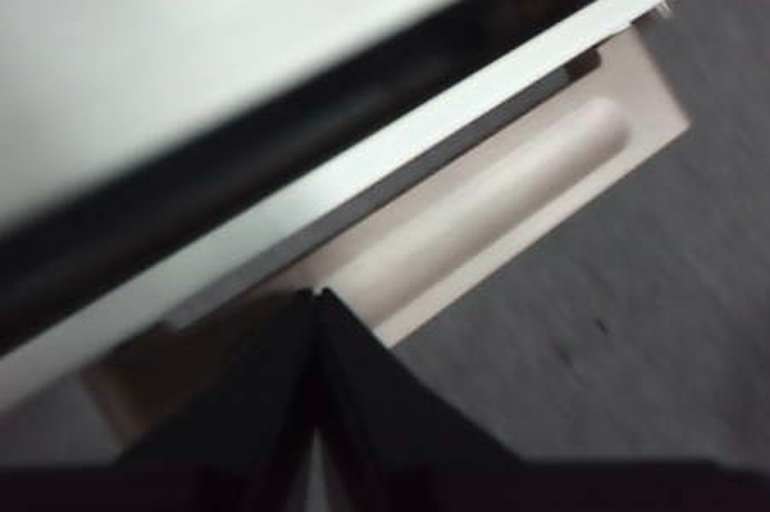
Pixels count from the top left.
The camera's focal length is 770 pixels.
Question: Compute the up-down displacement of the handle at <507, 203> from the gripper's pointing axis in the gripper frame. Use inches.
Answer: 0.5 inches up

Question: How far is the handle at <507, 203> in front of your fingers, counting only the direction they point? Use inches.
Answer: 1.1 inches

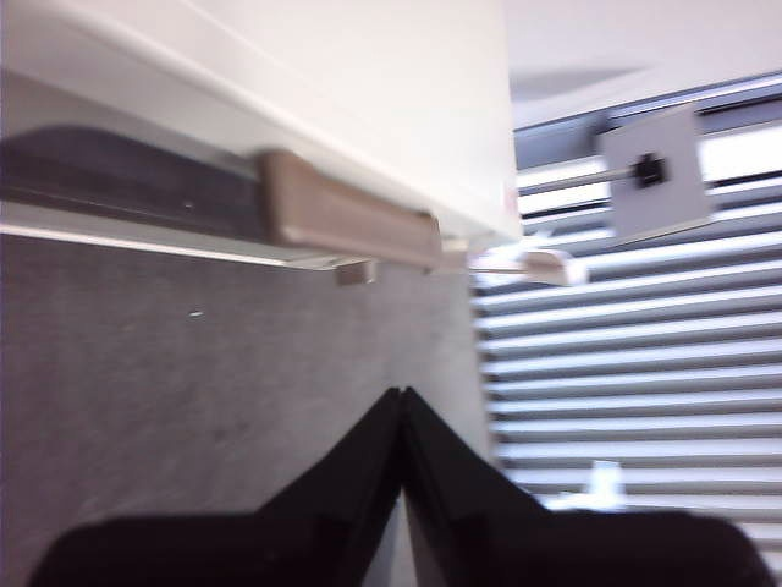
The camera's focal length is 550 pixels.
Question: Compute the up-down displacement of the handle at <348, 223> from the gripper's pointing axis in the gripper frame. Use inches.
Answer: 1.1 inches up

Question: How far is the handle at <348, 223> in front of your fingers, counting only the direction they point? Use inches.
Answer: 3.3 inches

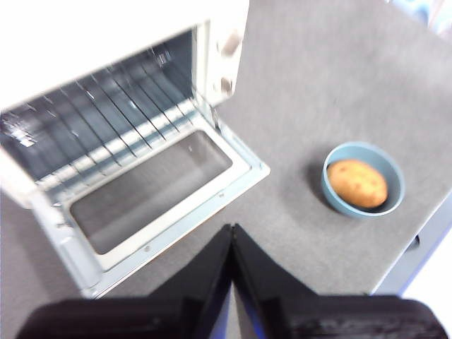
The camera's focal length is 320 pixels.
Question: How far is the open oven at <121, 127> in front of your fingers, counting only the direction they point? Use inches.
Answer: 15.0 inches

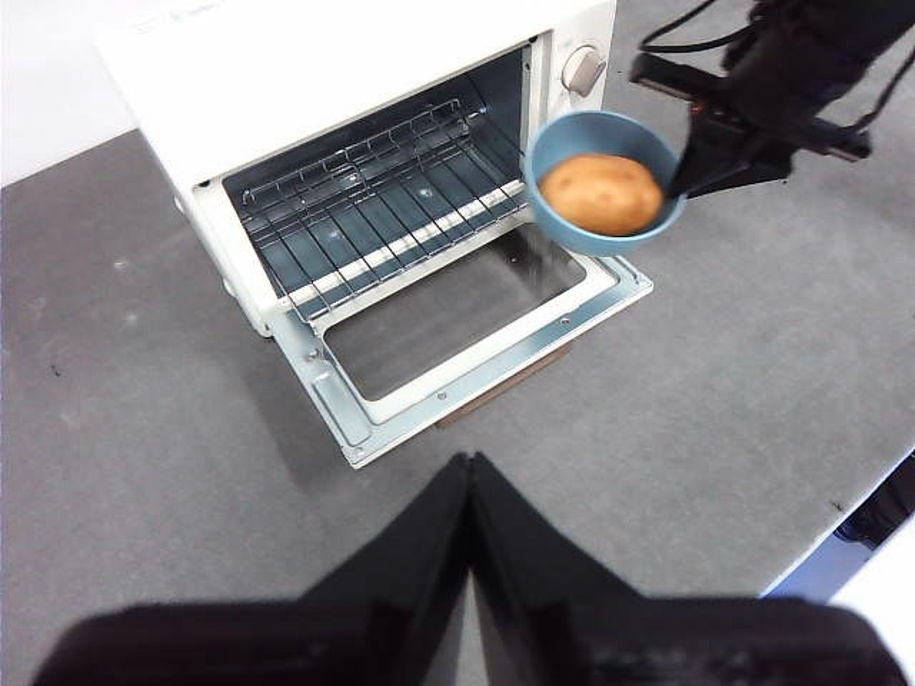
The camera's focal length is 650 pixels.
Question: How far is the potato at <601, 193> in front of your fingers, counting only the direction they point? Use inches.
Answer: 15.2 inches

